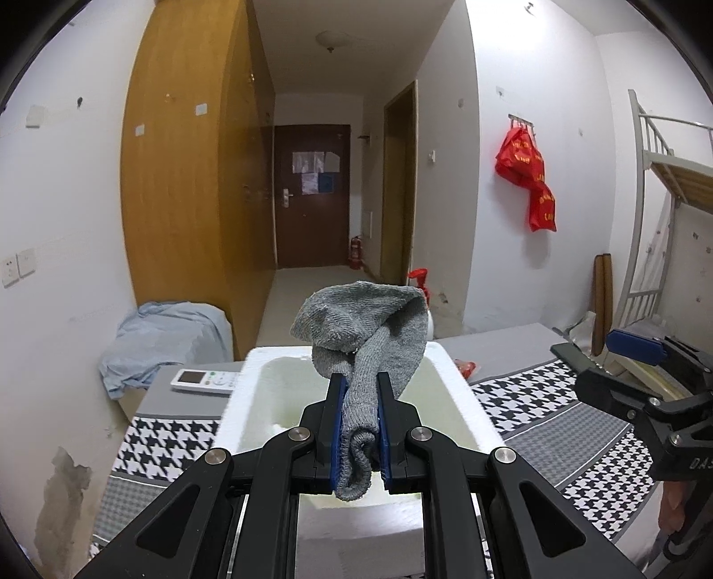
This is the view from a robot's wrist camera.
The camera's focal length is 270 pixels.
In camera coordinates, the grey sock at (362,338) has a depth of 13 centimetres.
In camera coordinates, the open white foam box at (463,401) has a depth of 18 centimetres.
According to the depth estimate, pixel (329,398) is 10 centimetres from the camera.
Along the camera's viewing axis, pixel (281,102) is 283 centimetres out.
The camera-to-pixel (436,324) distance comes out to 183 centimetres.
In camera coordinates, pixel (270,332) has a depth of 213 centimetres.
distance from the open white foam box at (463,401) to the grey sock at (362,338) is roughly 10 centimetres
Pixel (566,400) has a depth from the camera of 36 centimetres.
